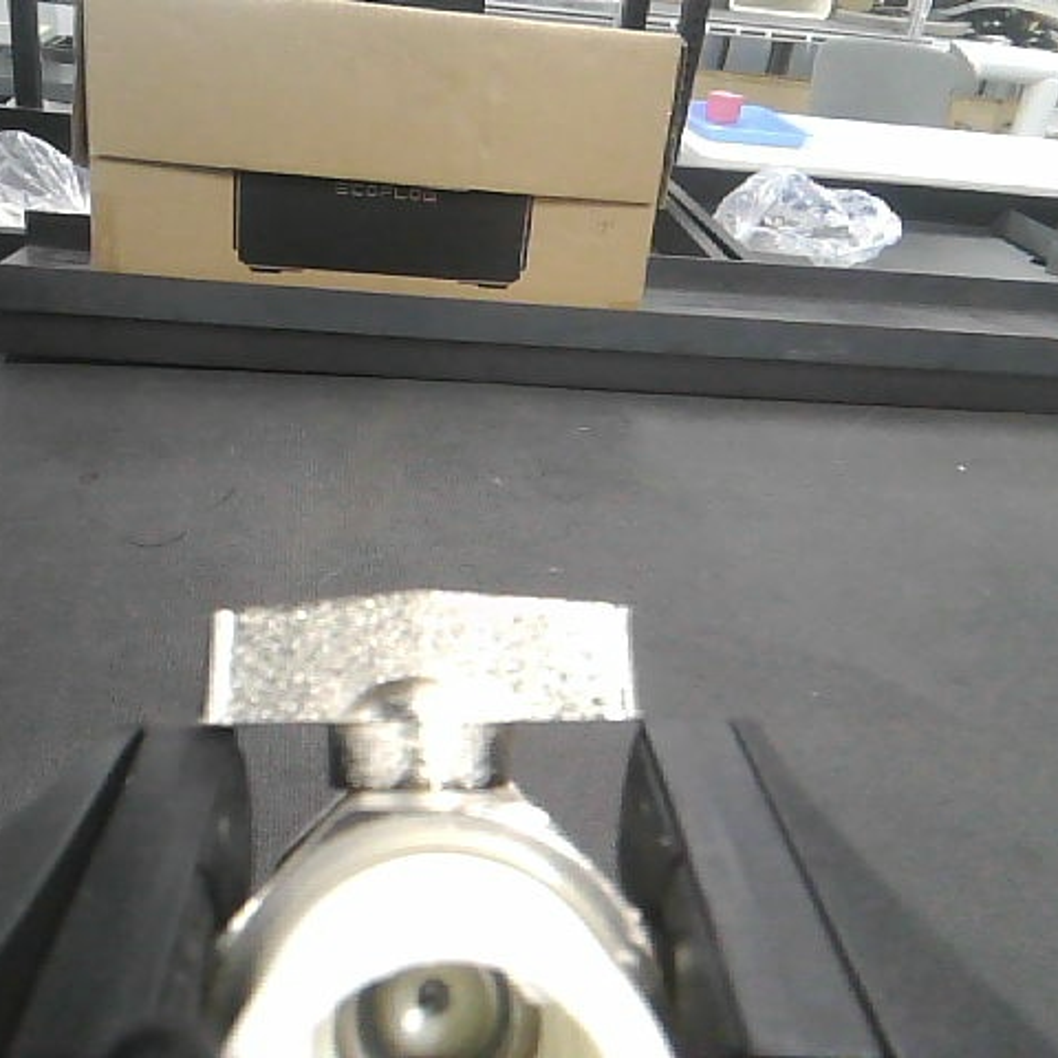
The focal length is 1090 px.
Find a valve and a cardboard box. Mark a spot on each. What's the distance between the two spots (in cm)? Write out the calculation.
Valve: pixel (439, 913), depth ≈ 8.5 cm
Cardboard box: pixel (380, 133), depth ≈ 83.5 cm
Offset in the image plane ≈ 30.1 cm
Depth offset = 83.5 − 8.5 = 75.0 cm
Distance = √(offset in the image plane² + depth offset²) = √(30.1² + 75.0²) = 80.8 cm
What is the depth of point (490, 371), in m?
0.91
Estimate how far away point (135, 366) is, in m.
0.89
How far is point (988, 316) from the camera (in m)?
1.12
